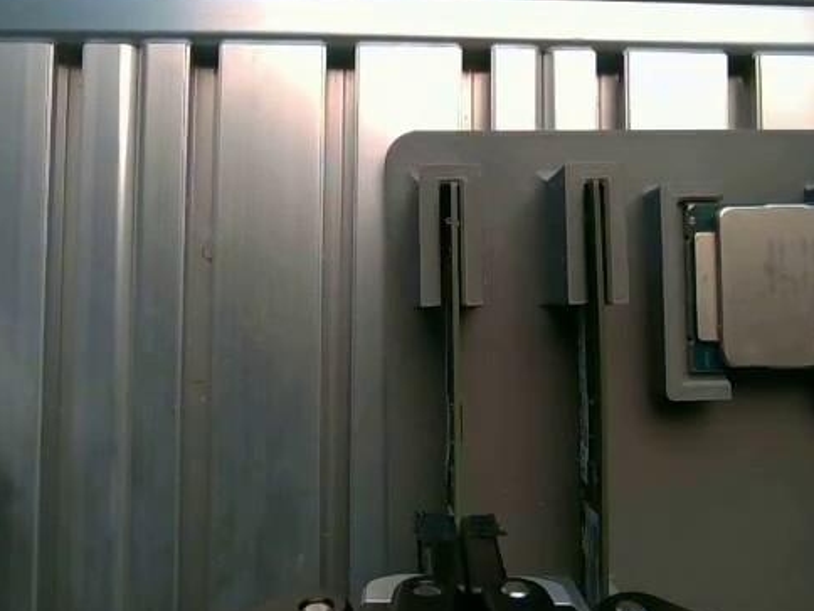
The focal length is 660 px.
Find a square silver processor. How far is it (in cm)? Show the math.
Position in the image: (787, 258)
Edge pixels: (787, 205), (791, 367)
Size in pixels = √((791 − 787)² + (367 − 205)²) = 162 px
True size ≈ 4.2 cm
Depth = focal length × true size ÷ size in pixels = 660 × 4.2 ÷ 162 = 17.1 cm
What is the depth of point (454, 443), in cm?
17.2
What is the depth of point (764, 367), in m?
0.17
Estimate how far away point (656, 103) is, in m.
0.20
